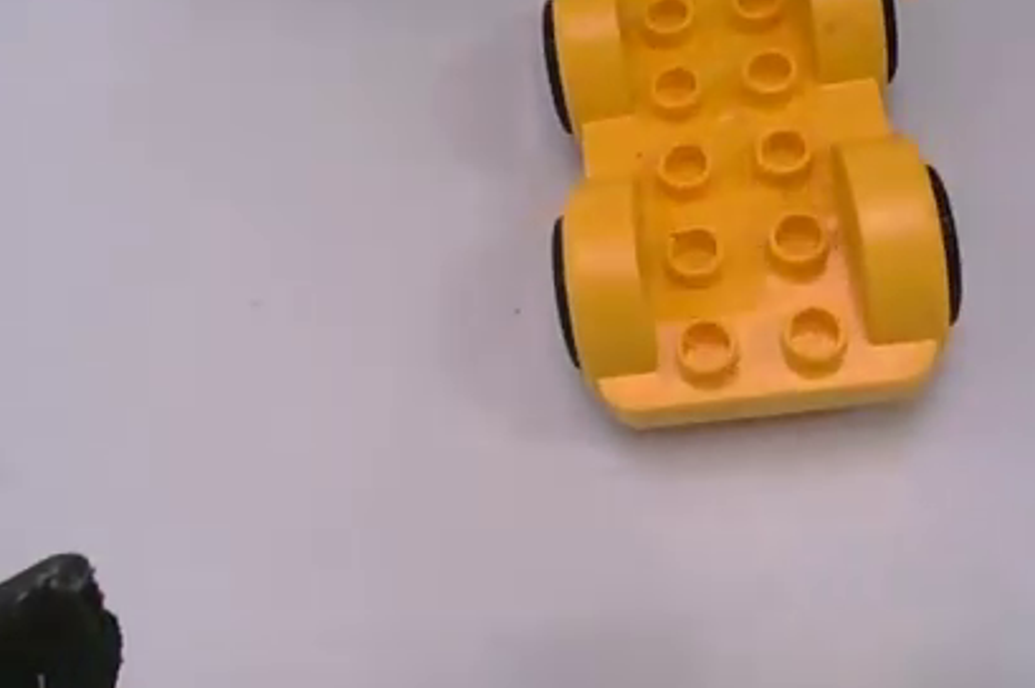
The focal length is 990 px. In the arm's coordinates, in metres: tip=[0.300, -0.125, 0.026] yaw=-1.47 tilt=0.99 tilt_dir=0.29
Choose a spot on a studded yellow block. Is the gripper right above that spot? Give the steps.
Studded yellow block: pixel (760, 251)
Spot straight below the gripper: (699, 679)
Gap right in the image ≈ 0.018 m
Gap up in the image ≈ 0.057 m
Image right, in the arm's axes = (cos(yaw), sin(yaw)) = (cos(-1.47), sin(-1.47)) = (0.101, -0.995)
Image up, in the arm's axes = (-sin(yaw), cos(yaw)) = (0.995, 0.101)
Move = gap right · image right + gap up · image up = 0.018 · (0.101, -0.995) + 0.057 · (0.995, 0.101) = (0.059, -0.012) m
Goal = tip + move = (0.300, -0.125) + (0.059, -0.012) = (0.359, -0.137) m
Length of the move = √(0.059² + (-0.012)²) = 0.060 m
Lined up (within 0.02 m)? 0.060 ≥ 0.02, so no
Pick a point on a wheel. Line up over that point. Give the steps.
Wheel: pixel (550, 49)
Spot straight below the gripper: (699, 679)
Gap right in the image ≈ -0.016 m
Gap up in the image ≈ 0.105 m
Image right, in the arm's axes = (cos(yaw), sin(yaw)) = (cos(-1.47), sin(-1.47)) = (0.101, -0.995)
Image up, in the arm's axes = (-sin(yaw), cos(yaw)) = (0.995, 0.101)
Move = gap right · image right + gap up · image up = -0.016 · (0.101, -0.995) + 0.105 · (0.995, 0.101) = (0.103, 0.027) m
Goal = tip + move = (0.300, -0.125) + (0.103, 0.027) = (0.403, -0.098) m
Length of the move = √(0.103² + 0.027²) = 0.106 m
Lined up before the move (within 0.02 m)? 0.106 ≥ 0.02, so no
